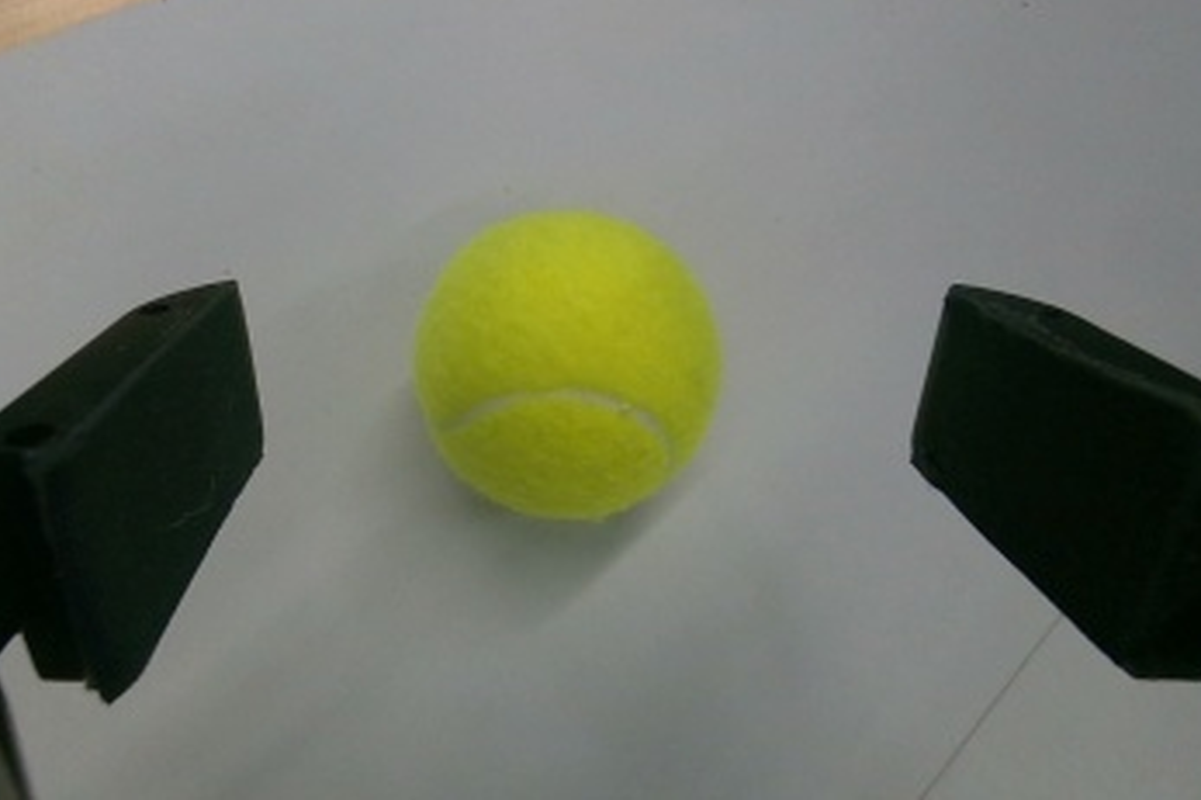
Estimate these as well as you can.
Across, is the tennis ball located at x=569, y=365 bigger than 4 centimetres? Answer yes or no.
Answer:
yes
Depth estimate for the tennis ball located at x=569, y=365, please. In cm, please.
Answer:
13.5 centimetres
